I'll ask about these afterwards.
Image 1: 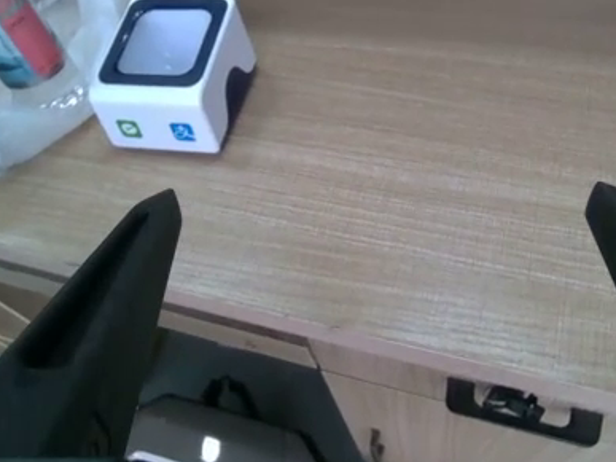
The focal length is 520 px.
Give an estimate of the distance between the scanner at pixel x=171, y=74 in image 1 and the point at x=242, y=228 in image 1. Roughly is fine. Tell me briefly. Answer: Just about 13 cm.
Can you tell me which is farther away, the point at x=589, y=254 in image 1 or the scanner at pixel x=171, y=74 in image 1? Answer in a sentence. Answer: The more distant is the scanner at pixel x=171, y=74 in image 1.
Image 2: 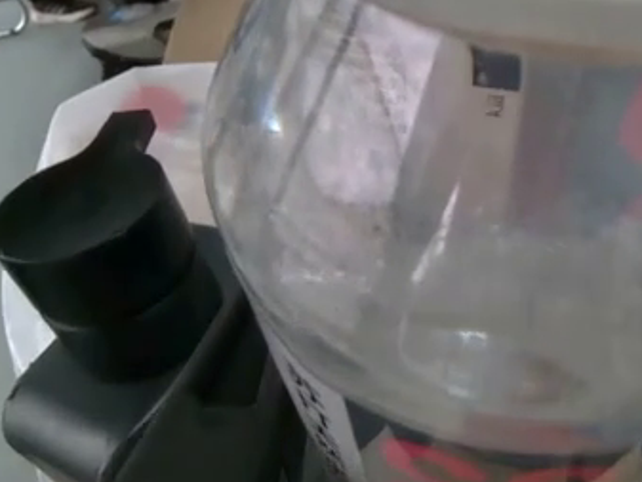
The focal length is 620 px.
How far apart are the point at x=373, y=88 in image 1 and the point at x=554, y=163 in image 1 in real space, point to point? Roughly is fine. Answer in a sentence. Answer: That's roughly 16 cm.
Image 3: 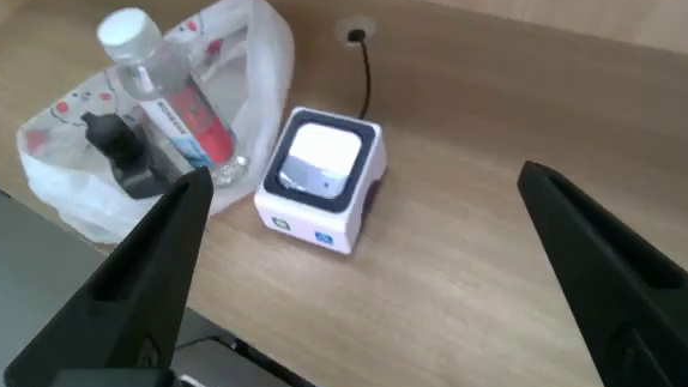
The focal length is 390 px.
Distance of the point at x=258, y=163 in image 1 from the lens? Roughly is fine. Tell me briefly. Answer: Depth: 41 cm.
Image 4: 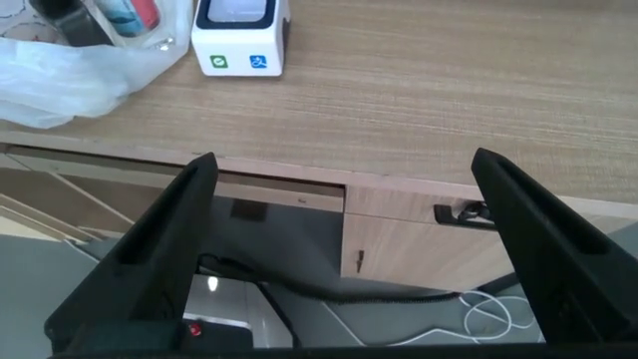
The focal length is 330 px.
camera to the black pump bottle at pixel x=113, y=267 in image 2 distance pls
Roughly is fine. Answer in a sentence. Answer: Its depth is about 12 cm.
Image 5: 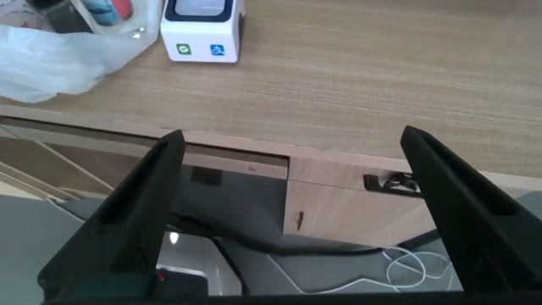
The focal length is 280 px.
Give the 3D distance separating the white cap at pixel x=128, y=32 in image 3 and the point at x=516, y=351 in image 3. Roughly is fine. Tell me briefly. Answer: Straight line: 39 cm.
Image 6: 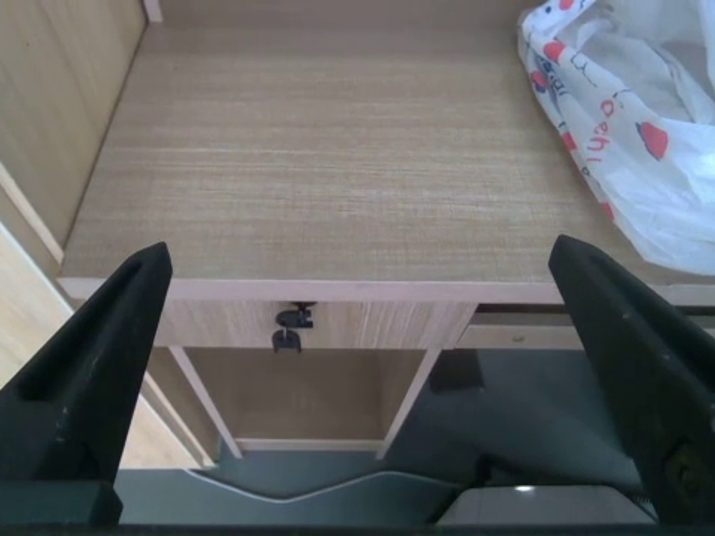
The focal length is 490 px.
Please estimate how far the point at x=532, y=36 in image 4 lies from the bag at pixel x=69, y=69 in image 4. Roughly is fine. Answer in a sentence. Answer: That's roughly 55 cm.
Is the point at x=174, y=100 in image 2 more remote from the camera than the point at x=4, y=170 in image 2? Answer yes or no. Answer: no
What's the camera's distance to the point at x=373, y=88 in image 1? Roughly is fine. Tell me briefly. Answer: 44 cm.
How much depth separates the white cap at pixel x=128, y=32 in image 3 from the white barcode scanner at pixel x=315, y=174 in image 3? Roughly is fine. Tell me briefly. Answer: Something like 9 cm.
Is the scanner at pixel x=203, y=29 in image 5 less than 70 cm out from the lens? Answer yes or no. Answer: yes
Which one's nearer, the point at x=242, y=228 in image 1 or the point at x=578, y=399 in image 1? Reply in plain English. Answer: The point at x=578, y=399 in image 1, by the look of it.
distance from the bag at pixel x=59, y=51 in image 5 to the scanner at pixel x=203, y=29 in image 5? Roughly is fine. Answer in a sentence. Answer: They're about 17 cm apart.
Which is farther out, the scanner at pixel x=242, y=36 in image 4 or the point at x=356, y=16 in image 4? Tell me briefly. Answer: Looks like the point at x=356, y=16 in image 4.
